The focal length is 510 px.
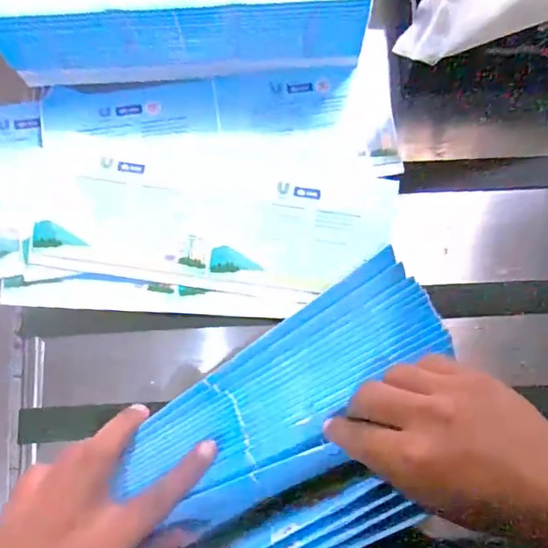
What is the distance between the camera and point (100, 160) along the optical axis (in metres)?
0.467

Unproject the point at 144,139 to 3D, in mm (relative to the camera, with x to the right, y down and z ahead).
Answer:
(-113, -115, 471)

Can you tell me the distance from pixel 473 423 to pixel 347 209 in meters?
0.225

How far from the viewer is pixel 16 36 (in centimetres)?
45.1

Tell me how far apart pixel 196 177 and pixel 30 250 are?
157mm

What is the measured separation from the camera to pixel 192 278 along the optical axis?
44.8cm

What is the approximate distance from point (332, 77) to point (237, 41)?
0.090m

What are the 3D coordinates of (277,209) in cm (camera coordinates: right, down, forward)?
(0.4, -5.3, 45.1)

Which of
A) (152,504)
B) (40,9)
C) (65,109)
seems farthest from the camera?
(65,109)

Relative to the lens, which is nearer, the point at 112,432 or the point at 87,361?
the point at 112,432

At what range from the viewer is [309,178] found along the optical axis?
0.457 meters

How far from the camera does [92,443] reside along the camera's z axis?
303mm

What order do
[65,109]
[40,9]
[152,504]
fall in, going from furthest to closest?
[65,109]
[40,9]
[152,504]

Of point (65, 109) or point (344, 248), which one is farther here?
point (65, 109)

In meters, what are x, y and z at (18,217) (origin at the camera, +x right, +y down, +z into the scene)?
(-0.221, -0.046, 0.464)

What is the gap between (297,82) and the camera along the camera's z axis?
489 mm

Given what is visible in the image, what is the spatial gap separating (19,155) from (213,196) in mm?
176

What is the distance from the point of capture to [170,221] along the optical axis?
451mm

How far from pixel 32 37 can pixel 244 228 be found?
22.8 centimetres

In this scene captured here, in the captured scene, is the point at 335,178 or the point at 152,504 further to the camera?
the point at 335,178

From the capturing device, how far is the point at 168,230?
0.450 metres

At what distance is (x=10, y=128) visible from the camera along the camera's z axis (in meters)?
0.486

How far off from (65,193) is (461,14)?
1.172ft
